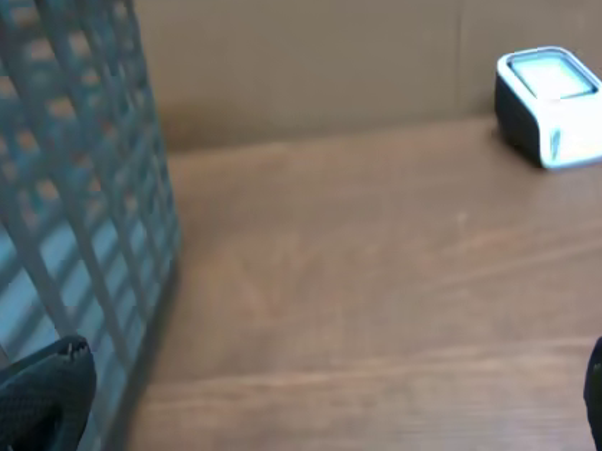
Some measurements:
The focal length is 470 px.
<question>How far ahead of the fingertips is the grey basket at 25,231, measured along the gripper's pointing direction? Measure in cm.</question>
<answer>Approx. 8.1 centimetres.</answer>
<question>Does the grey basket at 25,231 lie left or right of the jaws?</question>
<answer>Pretty sure it's left.</answer>
